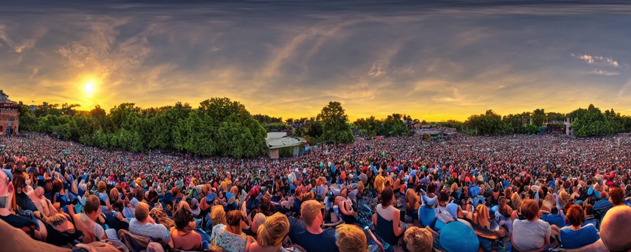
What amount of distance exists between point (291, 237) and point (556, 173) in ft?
67.5

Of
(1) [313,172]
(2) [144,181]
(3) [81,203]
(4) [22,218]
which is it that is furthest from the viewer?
(1) [313,172]

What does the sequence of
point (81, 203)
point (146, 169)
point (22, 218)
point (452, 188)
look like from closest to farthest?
point (22, 218) < point (81, 203) < point (452, 188) < point (146, 169)

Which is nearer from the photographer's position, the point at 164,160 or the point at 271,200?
the point at 271,200

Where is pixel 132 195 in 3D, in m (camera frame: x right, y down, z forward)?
(-3.64, 1.39, 5.88)

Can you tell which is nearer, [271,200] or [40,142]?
[271,200]

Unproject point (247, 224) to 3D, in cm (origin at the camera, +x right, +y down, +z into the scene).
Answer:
(-85, 124, 370)

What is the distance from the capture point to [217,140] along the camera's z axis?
105ft

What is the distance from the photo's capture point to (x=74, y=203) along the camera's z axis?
5641 mm

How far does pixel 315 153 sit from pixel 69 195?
2638 centimetres

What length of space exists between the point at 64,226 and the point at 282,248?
2.12 metres

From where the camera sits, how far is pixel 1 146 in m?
24.6

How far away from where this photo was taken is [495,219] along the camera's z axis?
173 inches

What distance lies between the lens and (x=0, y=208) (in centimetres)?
224

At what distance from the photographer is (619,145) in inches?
1551

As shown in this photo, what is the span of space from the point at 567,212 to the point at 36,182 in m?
10.5

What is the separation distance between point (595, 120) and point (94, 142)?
106 m

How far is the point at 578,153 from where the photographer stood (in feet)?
99.5

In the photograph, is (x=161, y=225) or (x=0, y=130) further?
(x=0, y=130)

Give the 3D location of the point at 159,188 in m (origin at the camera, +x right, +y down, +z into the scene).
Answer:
(-4.40, 1.76, 8.34)

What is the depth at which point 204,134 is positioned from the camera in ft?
106

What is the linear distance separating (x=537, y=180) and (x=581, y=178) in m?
3.23

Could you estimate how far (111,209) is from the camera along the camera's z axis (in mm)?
4824
